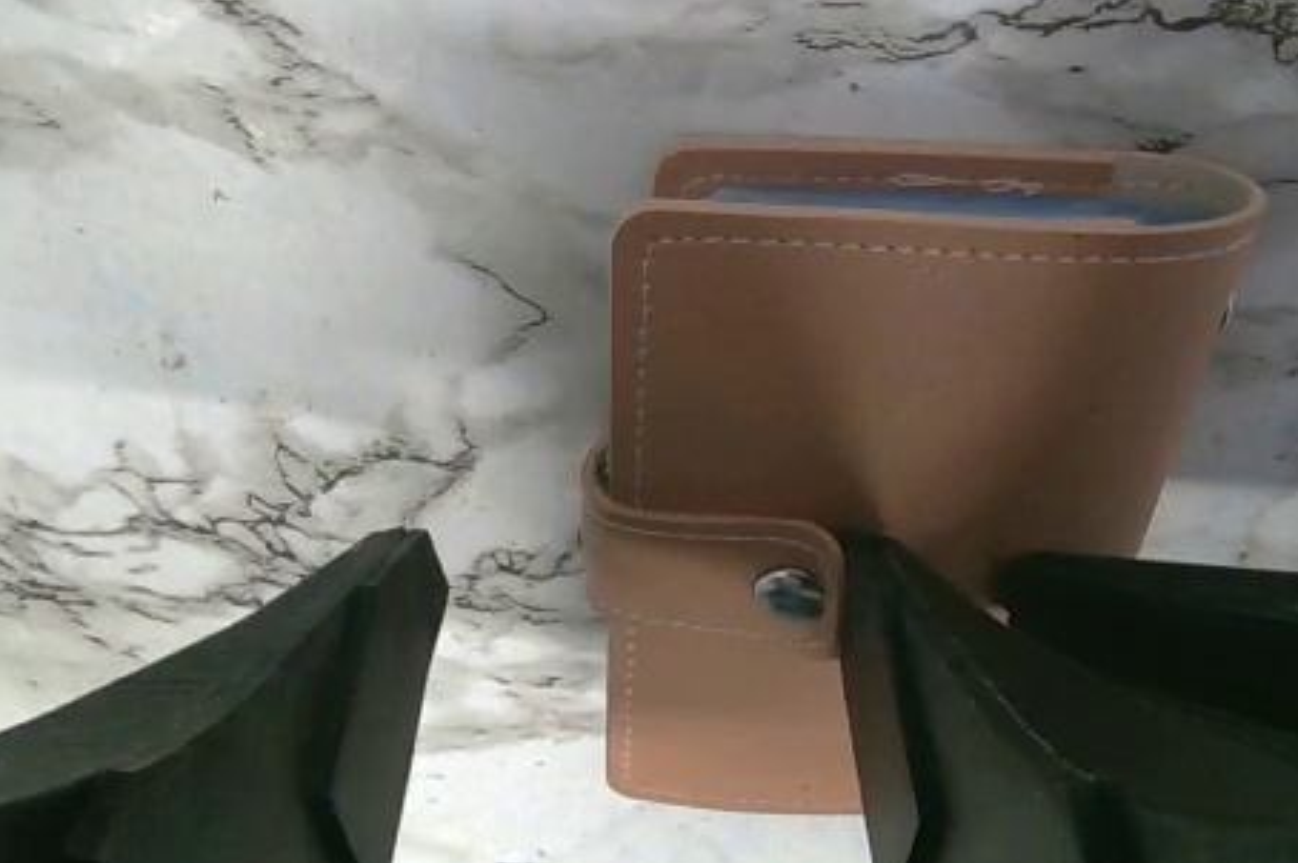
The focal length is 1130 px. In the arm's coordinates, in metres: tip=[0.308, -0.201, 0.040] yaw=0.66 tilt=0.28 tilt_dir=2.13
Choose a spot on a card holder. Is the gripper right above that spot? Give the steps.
Card holder: at (967, 387)
Spot straight below the gripper: (636, 558)
Offset right in the picture: about 0.039 m
Offset up in the picture: about 0.028 m
Picture right, in the arm's axes = (cos(yaw), sin(yaw)) = (cos(0.66), sin(0.66)) = (0.790, 0.613)
Picture up, in the arm's axes = (-sin(yaw), cos(yaw)) = (-0.613, 0.790)
Move = offset right * picture right + offset up * picture up = 0.039 * (0.790, 0.613) + 0.028 * (-0.613, 0.790) = (0.014, 0.046) m
Target = tip + move = (0.308, -0.201) + (0.014, 0.046) = (0.322, -0.155) m
Distance to move = sqrt(0.014^2 + 0.046^2) = 0.048 m
Lined up (within 0.02 m)? 0.048 >= 0.02, so no
